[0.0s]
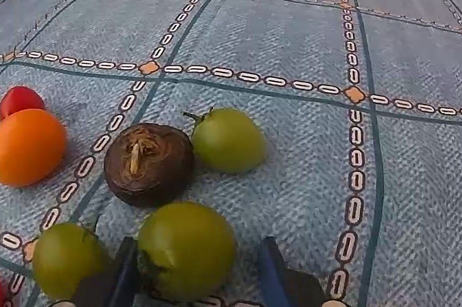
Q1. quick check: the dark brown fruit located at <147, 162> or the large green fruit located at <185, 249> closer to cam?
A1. large green fruit

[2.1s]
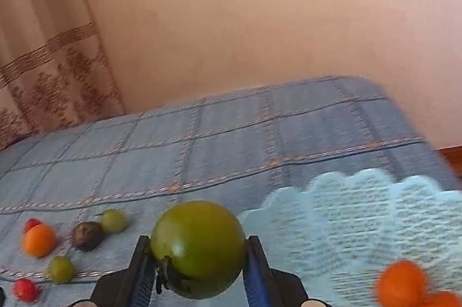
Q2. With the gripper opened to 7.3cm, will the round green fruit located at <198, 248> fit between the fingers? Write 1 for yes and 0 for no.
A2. 1

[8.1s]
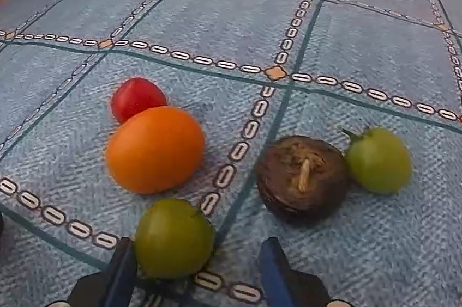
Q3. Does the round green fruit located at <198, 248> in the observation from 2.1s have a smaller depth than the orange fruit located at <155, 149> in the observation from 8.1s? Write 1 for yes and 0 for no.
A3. 1

